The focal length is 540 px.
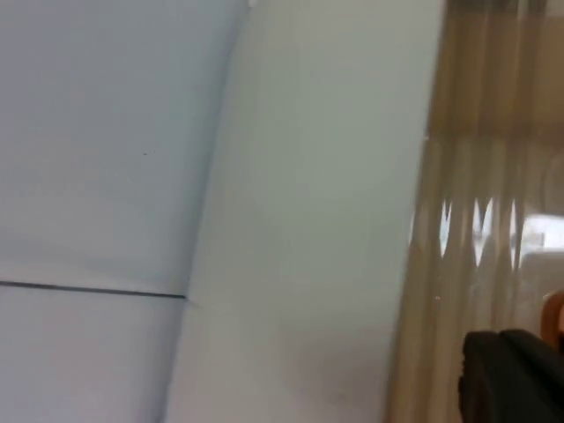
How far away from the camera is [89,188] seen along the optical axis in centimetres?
38.8

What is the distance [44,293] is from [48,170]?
8.4 centimetres

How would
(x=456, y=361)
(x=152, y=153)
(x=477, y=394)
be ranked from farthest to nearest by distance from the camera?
(x=152, y=153) → (x=456, y=361) → (x=477, y=394)

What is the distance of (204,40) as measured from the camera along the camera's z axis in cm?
47.3

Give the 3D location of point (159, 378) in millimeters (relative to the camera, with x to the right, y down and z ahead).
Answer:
(-117, 145, 502)

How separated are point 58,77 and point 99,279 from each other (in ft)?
0.49

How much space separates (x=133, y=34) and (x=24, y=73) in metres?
0.10

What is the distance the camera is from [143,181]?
436 mm

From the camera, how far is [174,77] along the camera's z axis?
448 millimetres

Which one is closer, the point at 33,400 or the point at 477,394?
the point at 477,394

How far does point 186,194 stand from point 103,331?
13.7 centimetres

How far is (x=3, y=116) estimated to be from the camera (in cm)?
32.2

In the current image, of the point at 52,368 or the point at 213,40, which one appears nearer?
the point at 52,368

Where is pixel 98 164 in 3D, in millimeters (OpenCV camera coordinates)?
(-135, -41, 392)

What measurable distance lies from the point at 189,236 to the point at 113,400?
15.3cm

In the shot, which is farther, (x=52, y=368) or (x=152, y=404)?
(x=152, y=404)

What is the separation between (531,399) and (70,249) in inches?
13.85

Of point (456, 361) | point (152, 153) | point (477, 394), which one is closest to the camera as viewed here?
point (477, 394)

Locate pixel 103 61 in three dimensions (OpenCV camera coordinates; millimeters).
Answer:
(-127, -112, 380)

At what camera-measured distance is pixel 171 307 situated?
49.9 centimetres

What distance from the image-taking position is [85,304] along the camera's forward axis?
40.5 cm

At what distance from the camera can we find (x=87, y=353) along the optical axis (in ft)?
1.36

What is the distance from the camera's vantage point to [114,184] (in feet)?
1.34
